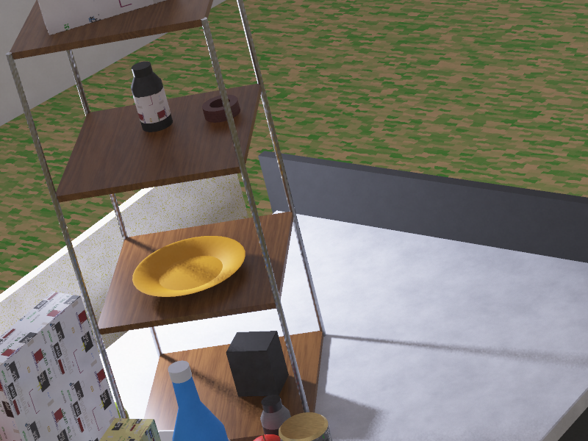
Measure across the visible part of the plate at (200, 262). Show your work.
Physical span ≈ 18.0 cm
Edge pixels: (133, 283), (244, 249)
Span in pixels = sqrt((244 - 133)^2 + (283 - 249)^2) = 116 px
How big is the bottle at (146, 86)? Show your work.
Physical span ≈ 10.7 cm
Edge pixels: (140, 62), (159, 130)
Span in pixels = sqrt((159 - 140)^2 + (130 - 62)^2) = 71 px
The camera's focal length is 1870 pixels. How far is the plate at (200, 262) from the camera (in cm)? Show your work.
Depth = focal length * physical span / span in pixels = 1870 * 18.0 / 116 = 290.2 cm
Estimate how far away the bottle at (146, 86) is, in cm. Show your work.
Depth = focal length * physical span / span in pixels = 1870 * 10.7 / 71 = 281.8 cm
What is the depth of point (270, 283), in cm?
276.4
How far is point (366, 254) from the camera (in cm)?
335.1
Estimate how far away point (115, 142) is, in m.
2.846
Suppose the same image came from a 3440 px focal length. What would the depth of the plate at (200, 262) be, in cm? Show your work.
Depth = focal length * physical span / span in pixels = 3440 * 18.0 / 116 = 533.8 cm
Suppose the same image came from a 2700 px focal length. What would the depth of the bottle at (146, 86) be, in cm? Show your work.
Depth = focal length * physical span / span in pixels = 2700 * 10.7 / 71 = 406.9 cm
